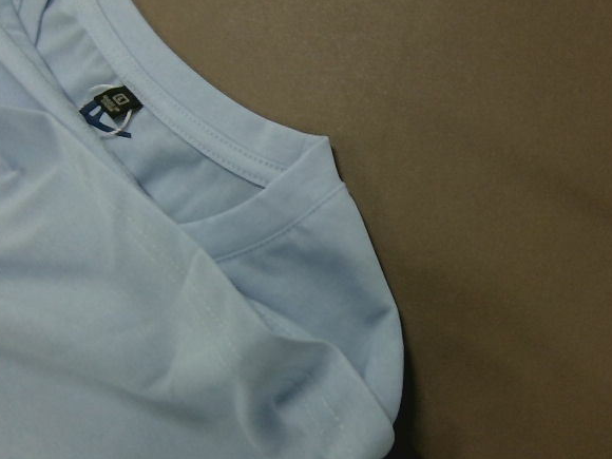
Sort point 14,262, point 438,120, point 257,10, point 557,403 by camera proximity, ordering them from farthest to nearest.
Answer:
point 14,262 > point 257,10 > point 438,120 > point 557,403

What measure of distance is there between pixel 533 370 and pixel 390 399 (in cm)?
4.6

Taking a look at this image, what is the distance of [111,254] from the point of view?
20.6 centimetres

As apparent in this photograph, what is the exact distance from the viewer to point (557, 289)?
0.514 feet

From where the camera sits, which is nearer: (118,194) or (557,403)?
(557,403)

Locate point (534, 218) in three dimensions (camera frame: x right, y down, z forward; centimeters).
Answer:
(7.5, -0.3, 16.1)

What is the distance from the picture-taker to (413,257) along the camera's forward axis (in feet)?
0.561

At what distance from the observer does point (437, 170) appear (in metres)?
0.172

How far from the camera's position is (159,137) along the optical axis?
20.6 cm

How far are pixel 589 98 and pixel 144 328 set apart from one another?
0.183 metres

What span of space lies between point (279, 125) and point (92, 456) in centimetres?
15.5

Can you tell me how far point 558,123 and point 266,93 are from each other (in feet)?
0.350

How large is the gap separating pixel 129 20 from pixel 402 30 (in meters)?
0.123

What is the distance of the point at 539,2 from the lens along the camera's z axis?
0.168 m

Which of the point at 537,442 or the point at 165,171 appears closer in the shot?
the point at 537,442

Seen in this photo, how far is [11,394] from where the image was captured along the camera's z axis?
0.215 metres

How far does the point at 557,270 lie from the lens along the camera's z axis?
0.157 m

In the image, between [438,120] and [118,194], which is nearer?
[438,120]

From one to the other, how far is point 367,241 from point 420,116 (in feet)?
0.160

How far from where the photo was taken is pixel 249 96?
197 mm

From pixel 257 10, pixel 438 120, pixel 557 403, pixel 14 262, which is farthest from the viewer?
pixel 14 262

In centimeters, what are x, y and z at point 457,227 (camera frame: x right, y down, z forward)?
(5.2, -0.1, 16.8)

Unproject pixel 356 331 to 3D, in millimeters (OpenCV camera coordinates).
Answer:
(18, 36, 173)
